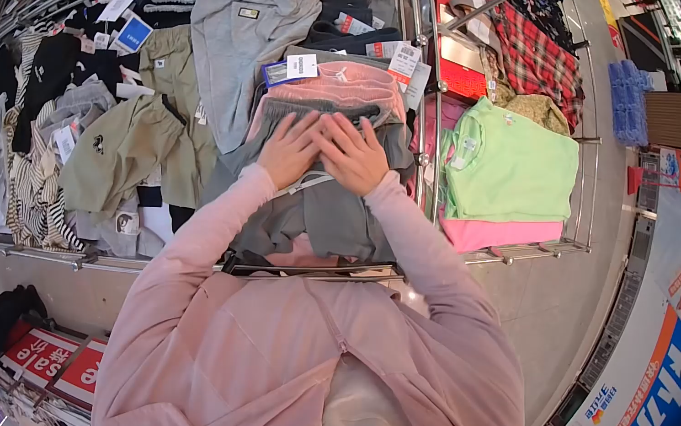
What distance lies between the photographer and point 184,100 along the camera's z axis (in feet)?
1.55

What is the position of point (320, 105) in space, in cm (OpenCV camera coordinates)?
(-3.2, -18.8, 46.8)

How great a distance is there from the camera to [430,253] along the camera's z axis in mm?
404

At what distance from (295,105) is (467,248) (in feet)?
1.62

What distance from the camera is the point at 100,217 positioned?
471 millimetres

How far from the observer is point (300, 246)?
0.59 meters

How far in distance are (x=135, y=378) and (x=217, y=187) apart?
1.502 ft

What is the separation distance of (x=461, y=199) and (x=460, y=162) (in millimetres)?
86

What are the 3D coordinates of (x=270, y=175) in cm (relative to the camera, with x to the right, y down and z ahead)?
(-11.3, -6.2, 44.6)

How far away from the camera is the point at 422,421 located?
166 mm

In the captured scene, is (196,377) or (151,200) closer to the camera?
(196,377)

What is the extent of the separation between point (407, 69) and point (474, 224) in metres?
0.41

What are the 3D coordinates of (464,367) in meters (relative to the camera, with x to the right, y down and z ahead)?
(0.131, 0.156, 0.237)

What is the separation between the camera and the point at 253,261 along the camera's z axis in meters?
0.60

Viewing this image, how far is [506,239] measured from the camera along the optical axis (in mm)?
700

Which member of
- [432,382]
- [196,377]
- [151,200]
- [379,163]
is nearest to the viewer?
[196,377]

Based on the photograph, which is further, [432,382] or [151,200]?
[151,200]

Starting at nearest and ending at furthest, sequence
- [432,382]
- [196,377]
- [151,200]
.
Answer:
[196,377]
[432,382]
[151,200]

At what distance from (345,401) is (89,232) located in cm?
65.0

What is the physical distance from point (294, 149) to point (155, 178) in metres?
0.35

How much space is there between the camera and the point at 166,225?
1.795 ft

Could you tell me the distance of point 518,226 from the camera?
2.298ft
